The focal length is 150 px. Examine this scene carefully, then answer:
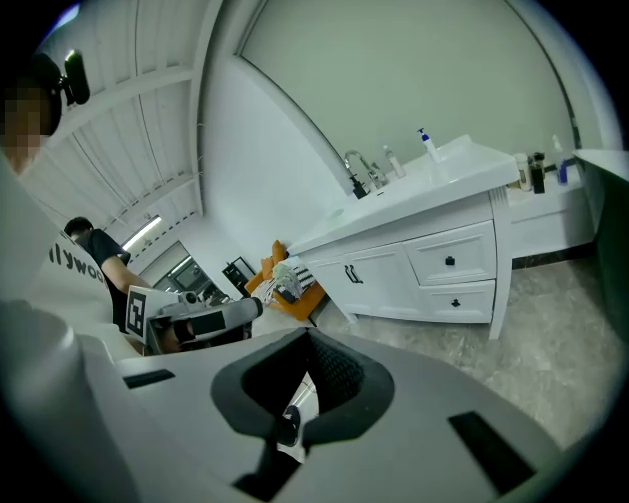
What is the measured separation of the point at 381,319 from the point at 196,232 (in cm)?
453.5

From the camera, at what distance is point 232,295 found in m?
3.70

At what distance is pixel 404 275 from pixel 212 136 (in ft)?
7.90

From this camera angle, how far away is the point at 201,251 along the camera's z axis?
3.47m

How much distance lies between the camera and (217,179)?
1992mm

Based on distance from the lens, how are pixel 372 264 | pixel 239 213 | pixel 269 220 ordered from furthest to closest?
pixel 239 213, pixel 269 220, pixel 372 264

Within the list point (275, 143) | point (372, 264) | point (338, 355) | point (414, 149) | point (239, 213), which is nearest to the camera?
point (338, 355)

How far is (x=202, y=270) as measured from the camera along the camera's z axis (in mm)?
3491

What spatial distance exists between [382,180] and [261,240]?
203.1 centimetres

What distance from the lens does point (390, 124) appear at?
2.288 ft

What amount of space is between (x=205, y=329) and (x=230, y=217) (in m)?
2.92

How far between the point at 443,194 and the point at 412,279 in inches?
14.55

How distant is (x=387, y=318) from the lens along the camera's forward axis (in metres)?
0.96

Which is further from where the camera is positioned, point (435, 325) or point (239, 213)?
point (239, 213)

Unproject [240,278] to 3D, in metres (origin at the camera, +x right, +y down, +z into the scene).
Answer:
(-2.007, 0.733, 3.803)

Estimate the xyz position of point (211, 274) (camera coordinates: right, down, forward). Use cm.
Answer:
(-276.1, 61.5, 354.5)

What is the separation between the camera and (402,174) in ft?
2.11

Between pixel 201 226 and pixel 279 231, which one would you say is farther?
pixel 201 226

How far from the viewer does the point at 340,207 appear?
104.6 cm

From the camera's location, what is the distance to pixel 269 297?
1.68 metres

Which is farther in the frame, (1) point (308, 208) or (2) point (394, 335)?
(1) point (308, 208)

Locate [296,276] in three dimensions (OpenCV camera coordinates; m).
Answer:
(-0.157, 0.218, 1.294)

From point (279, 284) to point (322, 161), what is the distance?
1.01 m
